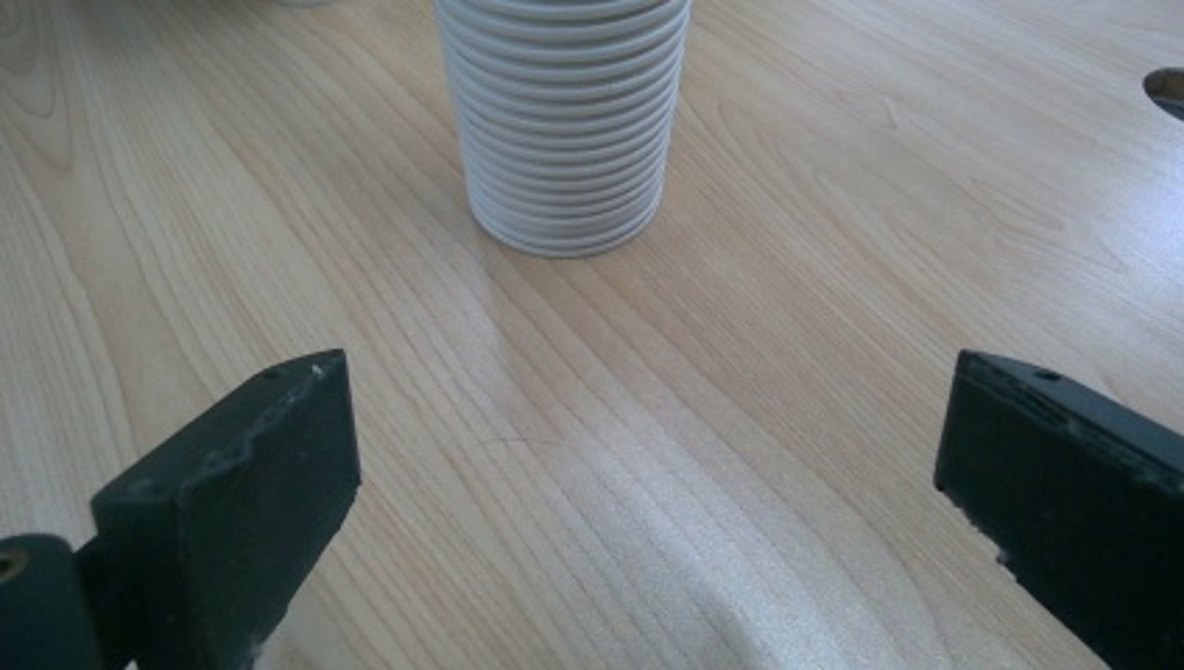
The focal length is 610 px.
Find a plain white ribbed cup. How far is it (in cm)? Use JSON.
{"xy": [565, 65], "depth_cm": 15.4}
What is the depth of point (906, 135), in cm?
25.5
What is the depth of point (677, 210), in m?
0.227
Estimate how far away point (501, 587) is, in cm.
15.2
